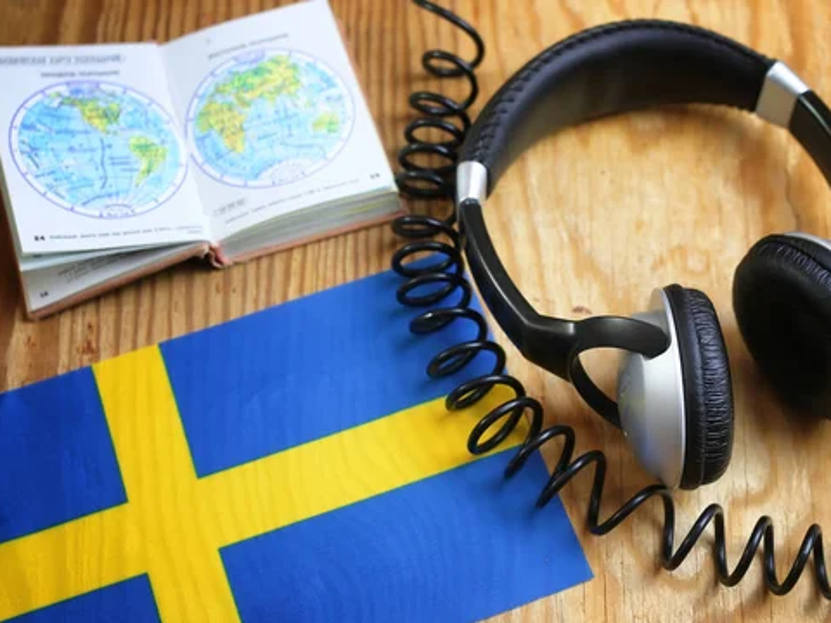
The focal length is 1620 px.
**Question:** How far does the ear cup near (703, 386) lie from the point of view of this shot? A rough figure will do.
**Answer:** 60 cm.

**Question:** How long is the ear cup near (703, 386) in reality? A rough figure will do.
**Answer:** 7 cm.

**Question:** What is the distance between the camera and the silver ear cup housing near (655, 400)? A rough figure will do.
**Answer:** 60 cm.

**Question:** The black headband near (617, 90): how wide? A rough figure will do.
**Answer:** 16 cm.

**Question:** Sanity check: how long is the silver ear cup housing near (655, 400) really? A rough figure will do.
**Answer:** 7 cm.

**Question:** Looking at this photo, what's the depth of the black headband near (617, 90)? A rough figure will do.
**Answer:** 71 cm.

